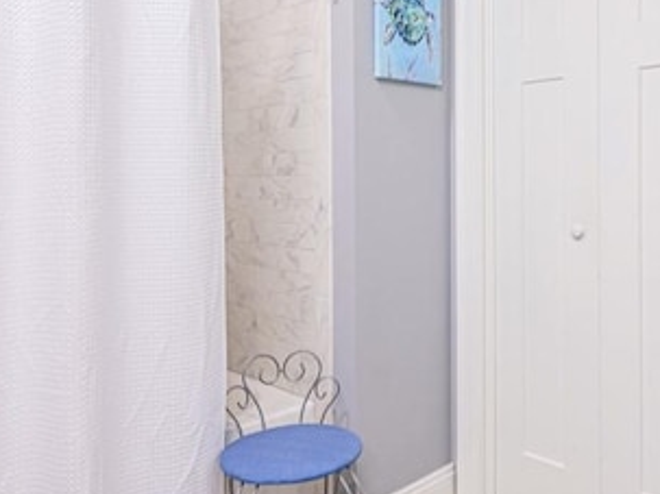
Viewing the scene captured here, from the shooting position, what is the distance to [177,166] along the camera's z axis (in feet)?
4.99

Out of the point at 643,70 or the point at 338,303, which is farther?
the point at 338,303

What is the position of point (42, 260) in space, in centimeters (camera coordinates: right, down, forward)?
(-56, 2, 137)

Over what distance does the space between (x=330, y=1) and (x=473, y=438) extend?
1.43m

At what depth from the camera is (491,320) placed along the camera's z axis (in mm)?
1970

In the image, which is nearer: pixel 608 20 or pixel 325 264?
pixel 608 20

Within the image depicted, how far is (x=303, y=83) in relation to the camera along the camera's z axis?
1.88 m

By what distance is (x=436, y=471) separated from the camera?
206 centimetres

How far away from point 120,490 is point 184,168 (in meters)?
0.73

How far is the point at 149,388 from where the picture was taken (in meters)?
1.54

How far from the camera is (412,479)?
6.56ft

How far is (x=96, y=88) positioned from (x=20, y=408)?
0.65m

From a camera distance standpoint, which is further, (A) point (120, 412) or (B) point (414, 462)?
(B) point (414, 462)

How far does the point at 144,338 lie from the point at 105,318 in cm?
9

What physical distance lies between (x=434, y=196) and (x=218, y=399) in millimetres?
847

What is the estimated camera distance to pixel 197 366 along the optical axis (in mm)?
1582

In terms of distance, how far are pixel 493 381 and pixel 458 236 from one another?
1.58 feet

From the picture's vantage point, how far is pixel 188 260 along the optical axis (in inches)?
61.0

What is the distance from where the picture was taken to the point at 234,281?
2289 mm

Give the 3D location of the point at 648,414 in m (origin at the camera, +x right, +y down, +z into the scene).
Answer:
(0.85, 0.45, 1.61)

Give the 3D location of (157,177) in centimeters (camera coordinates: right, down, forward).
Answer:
(-38, -17, 151)
